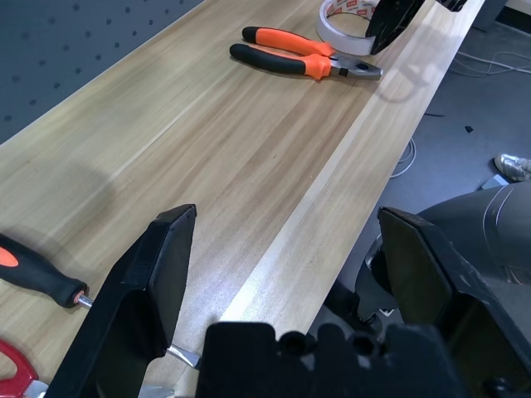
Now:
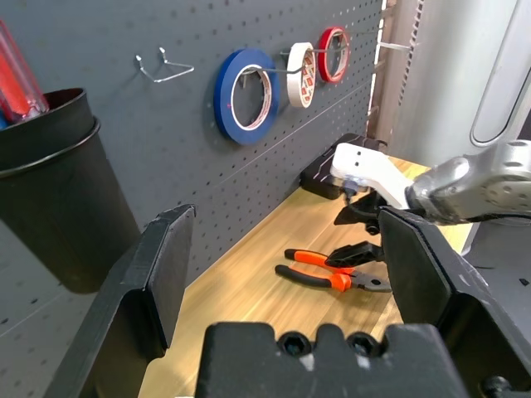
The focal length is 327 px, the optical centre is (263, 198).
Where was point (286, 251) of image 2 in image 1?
[245, 30]
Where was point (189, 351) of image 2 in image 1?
[114, 145]
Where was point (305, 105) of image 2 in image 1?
out of view
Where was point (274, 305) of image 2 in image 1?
[228, 94]
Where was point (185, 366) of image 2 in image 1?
[109, 160]
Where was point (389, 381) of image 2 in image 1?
on the gripper
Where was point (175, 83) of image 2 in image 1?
out of view
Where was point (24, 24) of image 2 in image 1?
out of view
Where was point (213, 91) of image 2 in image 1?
out of view
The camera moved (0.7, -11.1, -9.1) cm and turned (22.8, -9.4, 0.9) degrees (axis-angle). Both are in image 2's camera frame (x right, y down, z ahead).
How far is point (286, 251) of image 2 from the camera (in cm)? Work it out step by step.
Same point in image 1: (245, 30)
Lens distortion: small
Without the rotation = (245, 30) rotated by (-22.8, 9.4, -0.9) degrees = (297, 173)
Shift in y = 173 - 251 = -78 px
Pixels from centre = 173 - 198 = -25 px
Depth = (focal length · move down - pixels from centre · move ahead) / shift = (327 · (-11.1) - (-25) · (-9.1)) / (-78) = (-3629.7 - 227.5) / (-78) = -3857.2 / (-78) = 49.5 cm
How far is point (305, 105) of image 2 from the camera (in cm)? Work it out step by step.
Same point in image 1: out of view, so can't triangulate
Depth ≈ 47.5 cm
